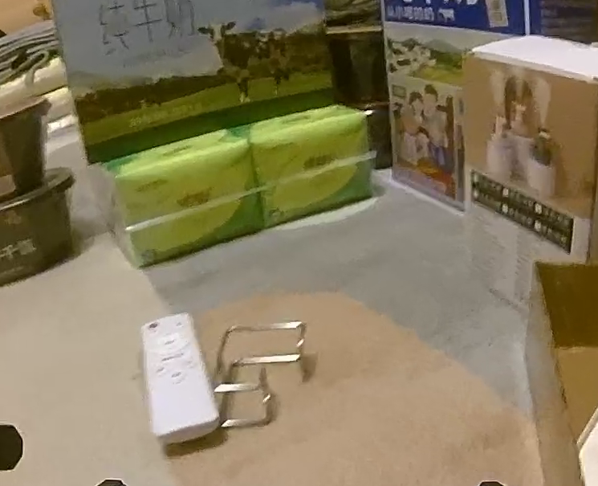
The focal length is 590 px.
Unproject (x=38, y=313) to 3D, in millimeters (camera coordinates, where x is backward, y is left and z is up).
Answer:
(-508, 236, -58)

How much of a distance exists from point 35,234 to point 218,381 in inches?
12.11

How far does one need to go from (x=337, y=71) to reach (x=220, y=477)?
50.3 cm

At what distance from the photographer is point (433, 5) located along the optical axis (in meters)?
0.532

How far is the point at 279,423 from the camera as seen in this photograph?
1.126 feet

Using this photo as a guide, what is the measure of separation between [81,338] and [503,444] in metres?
0.329

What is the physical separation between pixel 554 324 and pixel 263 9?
41.6 centimetres

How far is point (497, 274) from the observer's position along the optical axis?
0.439m

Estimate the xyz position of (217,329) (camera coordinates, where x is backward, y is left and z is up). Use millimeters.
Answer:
(-446, 61, -65)

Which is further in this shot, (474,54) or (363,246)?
(363,246)

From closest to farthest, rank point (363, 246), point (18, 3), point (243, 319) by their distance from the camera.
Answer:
point (243, 319), point (363, 246), point (18, 3)

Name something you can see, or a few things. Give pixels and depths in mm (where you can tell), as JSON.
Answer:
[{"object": "open cardboard box", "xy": [552, 368], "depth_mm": 264}, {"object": "remote", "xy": [176, 378], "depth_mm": 365}, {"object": "wire stand", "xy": [270, 361]}]

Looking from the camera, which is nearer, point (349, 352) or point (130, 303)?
point (349, 352)

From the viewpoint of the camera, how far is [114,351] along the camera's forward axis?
43.5 centimetres

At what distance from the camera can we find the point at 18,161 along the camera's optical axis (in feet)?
1.835

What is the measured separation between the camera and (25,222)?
565mm

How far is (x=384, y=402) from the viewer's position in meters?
0.349

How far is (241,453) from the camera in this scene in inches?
12.74
